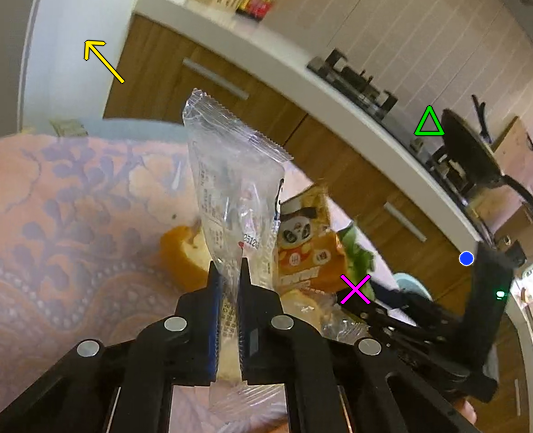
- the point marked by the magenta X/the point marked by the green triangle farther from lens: the point marked by the green triangle
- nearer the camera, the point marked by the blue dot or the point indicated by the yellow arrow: the point indicated by the yellow arrow
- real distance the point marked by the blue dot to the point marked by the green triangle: 0.620 m
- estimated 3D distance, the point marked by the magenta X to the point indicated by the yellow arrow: 0.536 m
